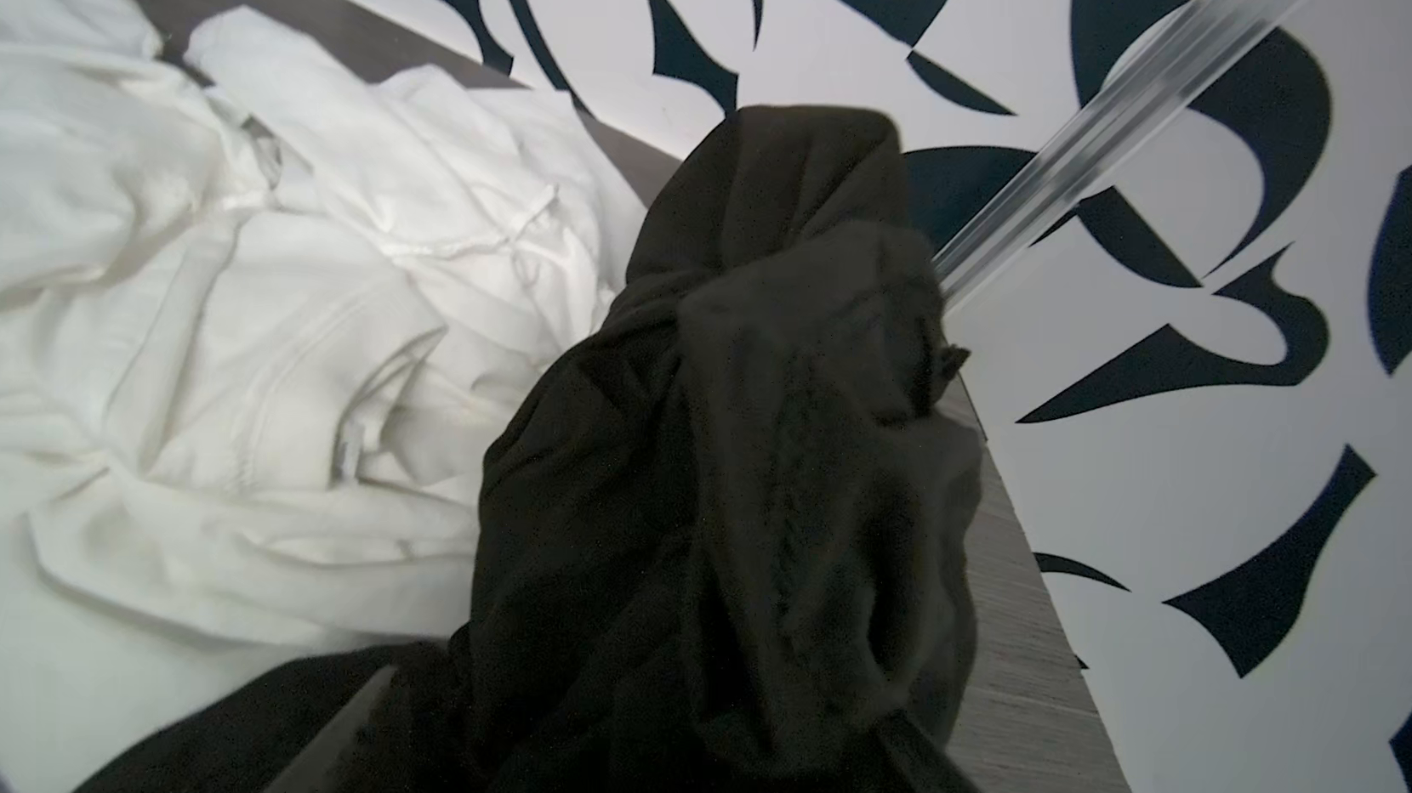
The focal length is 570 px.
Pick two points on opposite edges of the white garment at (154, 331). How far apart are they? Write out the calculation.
Physical size: about 27.7 cm
Edge pixels: (9, 788), (256, 12)
Size in pixels = sqrt((256 - 9)^2 + (788 - 12)^2) = 814 px
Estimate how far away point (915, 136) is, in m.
0.445
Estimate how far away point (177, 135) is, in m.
0.211
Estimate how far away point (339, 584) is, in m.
0.167
